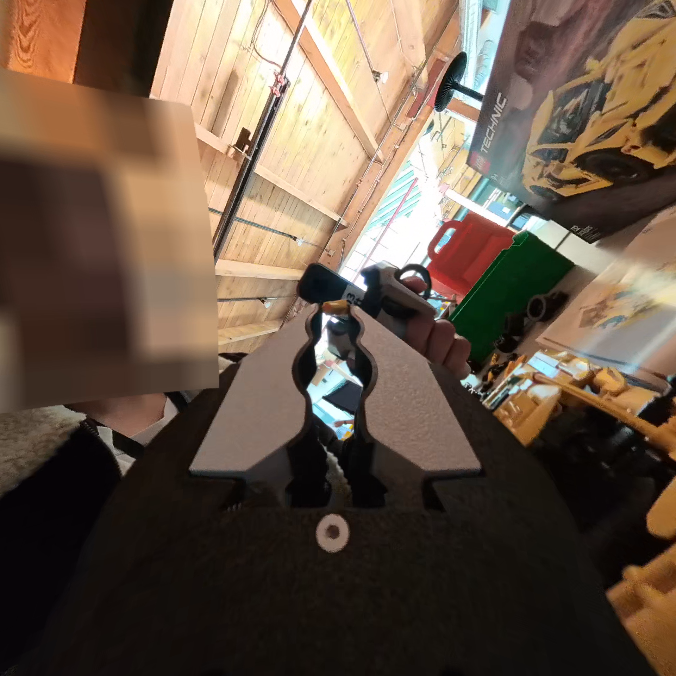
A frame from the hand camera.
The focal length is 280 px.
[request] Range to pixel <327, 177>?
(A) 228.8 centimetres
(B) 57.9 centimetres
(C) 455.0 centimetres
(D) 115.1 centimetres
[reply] (C)
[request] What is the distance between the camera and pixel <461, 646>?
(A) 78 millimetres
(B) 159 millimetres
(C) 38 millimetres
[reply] (C)
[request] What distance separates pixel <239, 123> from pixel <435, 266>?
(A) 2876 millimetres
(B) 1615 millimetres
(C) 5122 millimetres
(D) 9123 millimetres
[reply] (A)
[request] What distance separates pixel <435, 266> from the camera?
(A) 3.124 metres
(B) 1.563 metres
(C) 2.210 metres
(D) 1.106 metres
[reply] (D)
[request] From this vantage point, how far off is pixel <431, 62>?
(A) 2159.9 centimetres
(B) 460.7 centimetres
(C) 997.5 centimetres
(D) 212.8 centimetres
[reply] (B)
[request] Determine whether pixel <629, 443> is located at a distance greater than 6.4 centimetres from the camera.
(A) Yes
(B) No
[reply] (A)
